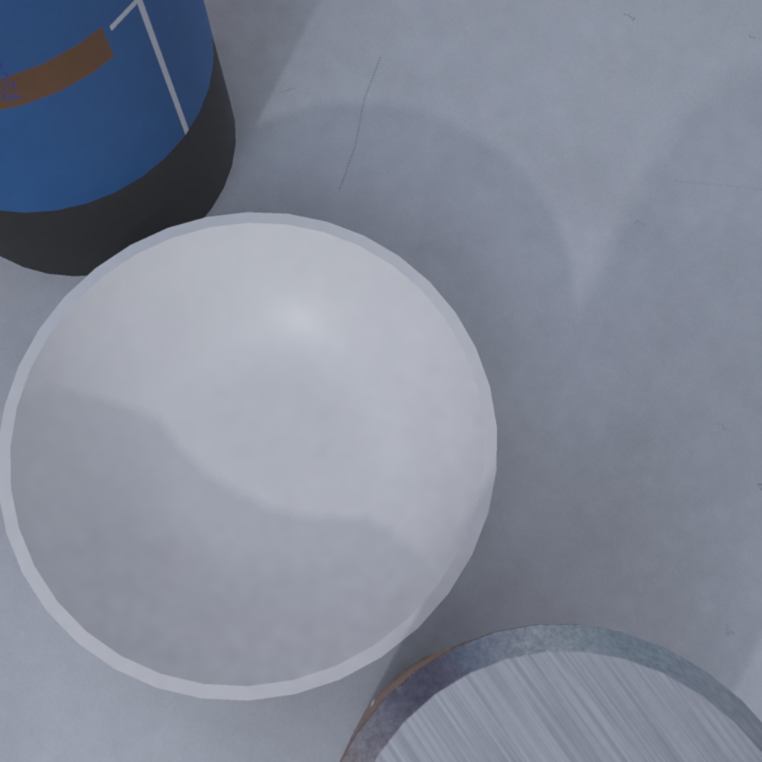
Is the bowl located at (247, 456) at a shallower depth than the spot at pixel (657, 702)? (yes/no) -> No
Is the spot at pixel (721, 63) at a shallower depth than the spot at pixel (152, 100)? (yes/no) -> No
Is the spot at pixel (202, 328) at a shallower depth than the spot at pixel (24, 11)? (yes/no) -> No
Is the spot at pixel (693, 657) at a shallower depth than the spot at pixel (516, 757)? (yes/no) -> No
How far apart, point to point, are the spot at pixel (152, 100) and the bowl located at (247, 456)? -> 3.7 inches
